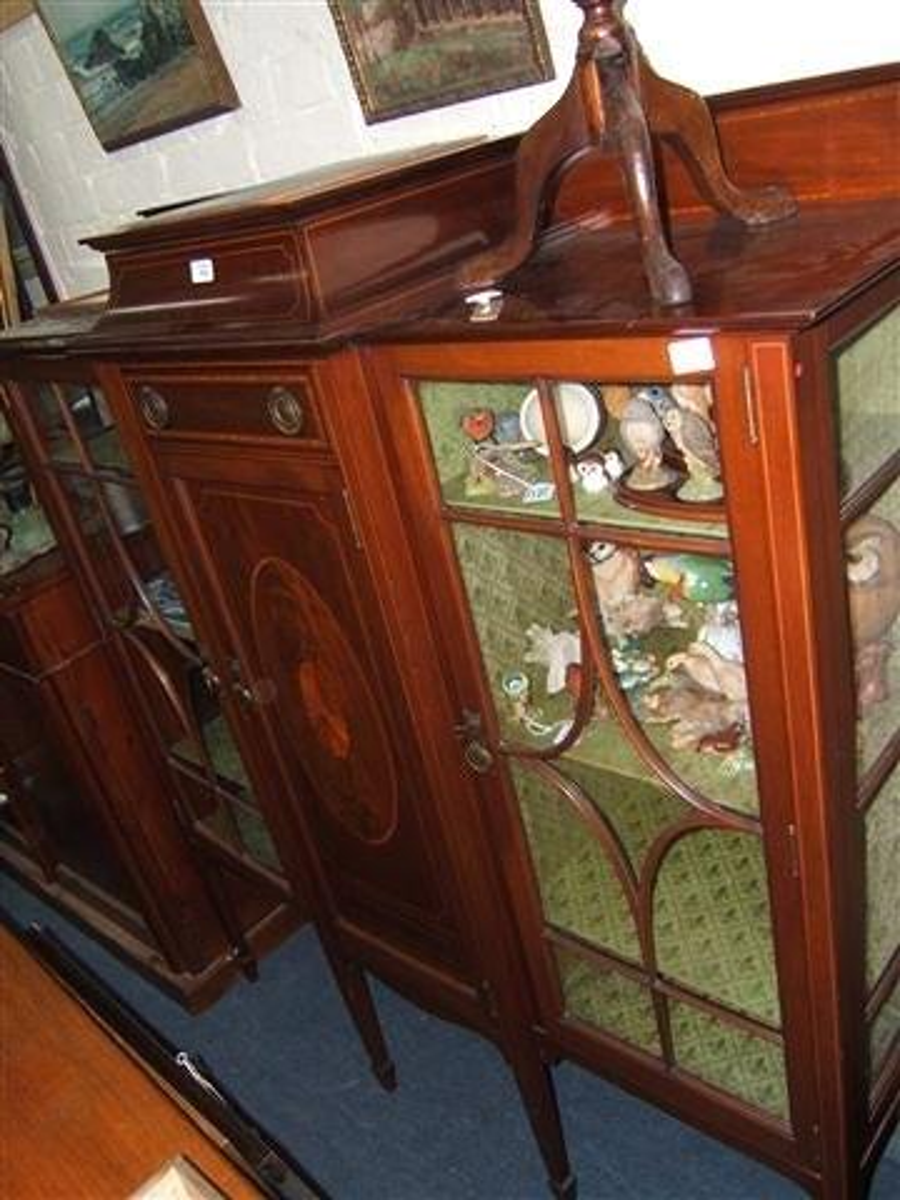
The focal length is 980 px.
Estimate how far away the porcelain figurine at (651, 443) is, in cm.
101.6
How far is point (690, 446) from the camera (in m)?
0.953
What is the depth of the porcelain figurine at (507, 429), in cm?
113.6
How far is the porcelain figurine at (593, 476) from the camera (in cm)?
103.2
